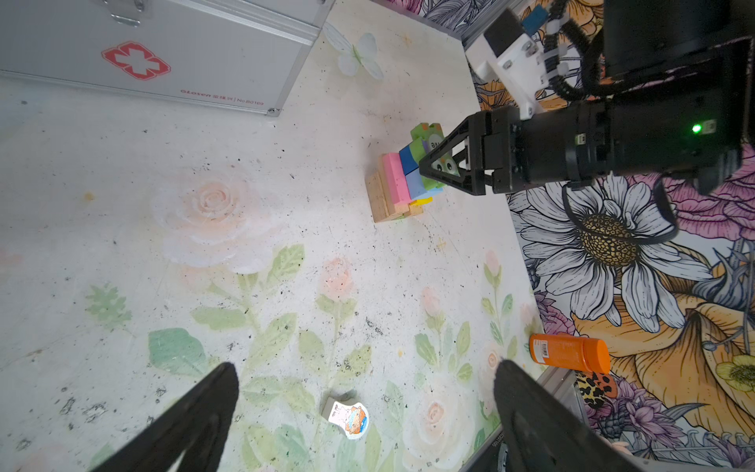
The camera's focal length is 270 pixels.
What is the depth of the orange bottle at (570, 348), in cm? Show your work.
Physical size ≈ 5.4 cm
Endpoints: (567, 368), (573, 336)
Size in pixels = √((573 − 567)² + (368 − 336)²) = 33 px
Depth = focal length × physical size / size in pixels = 270 × 5.4 / 33 = 44.2 cm
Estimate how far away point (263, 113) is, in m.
0.306
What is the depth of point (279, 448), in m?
0.250
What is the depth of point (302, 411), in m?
0.268
